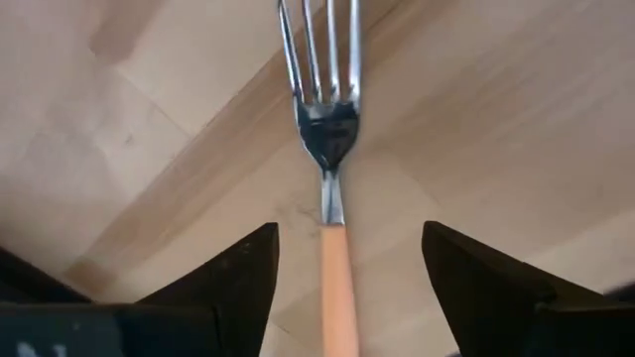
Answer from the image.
**Question:** distance from camera to point column 236, row 194?
(A) 57 cm
(B) 15 cm
(C) 112 cm
(D) 29 cm
**Answer:** (B) 15 cm

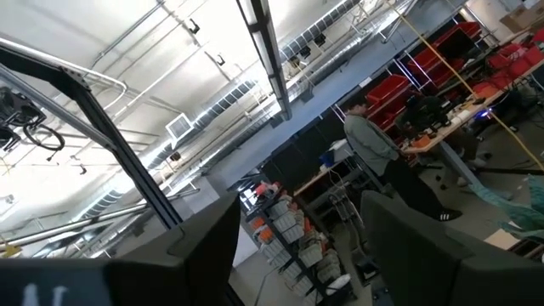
**Question:** distance from camera to point column 423, row 68?
(A) 646 cm
(B) 135 cm
(C) 227 cm
(D) 383 cm
**Answer:** (D) 383 cm

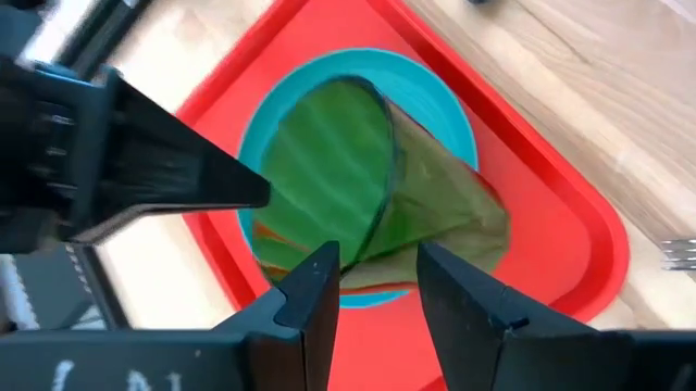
**Question:** distance from camera to point column 159, row 83?
(A) 111 cm
(B) 51 cm
**Answer:** (B) 51 cm

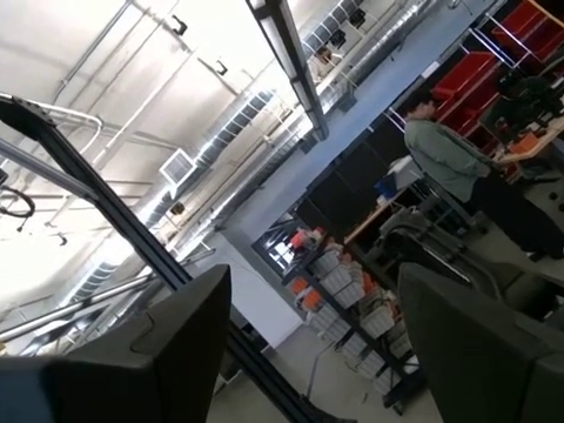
**Question:** distance from camera to point column 515, row 58?
(A) 362 cm
(B) 232 cm
**Answer:** (A) 362 cm

